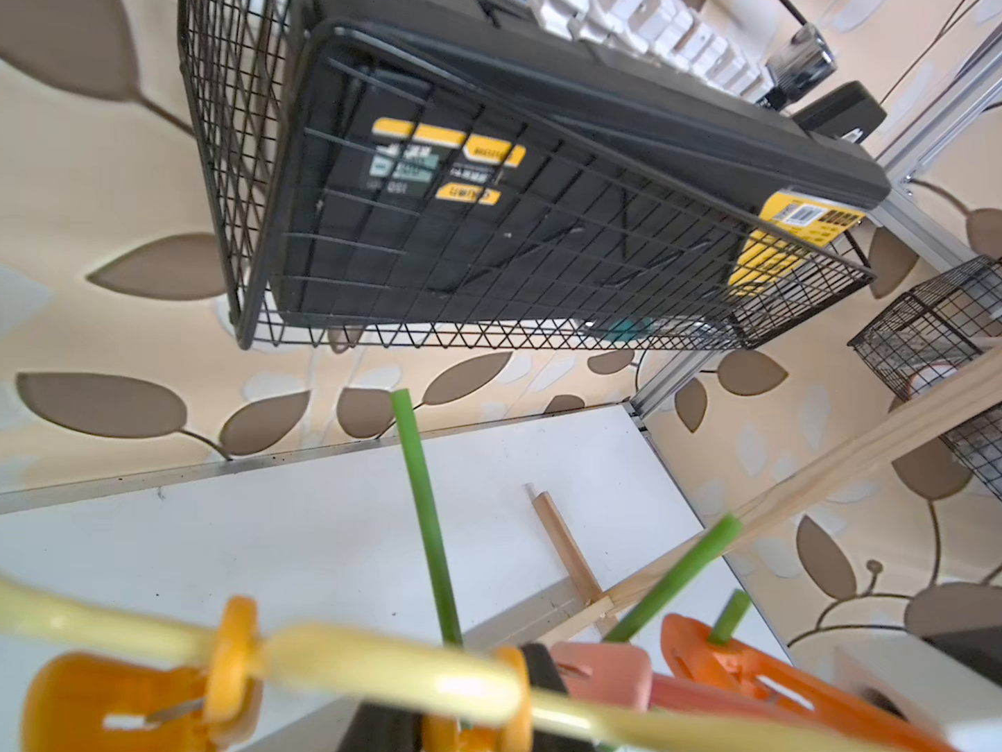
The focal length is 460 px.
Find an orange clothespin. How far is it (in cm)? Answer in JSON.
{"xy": [189, 707], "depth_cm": 8.9}
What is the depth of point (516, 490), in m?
0.59
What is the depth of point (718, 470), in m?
0.77
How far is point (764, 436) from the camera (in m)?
0.71
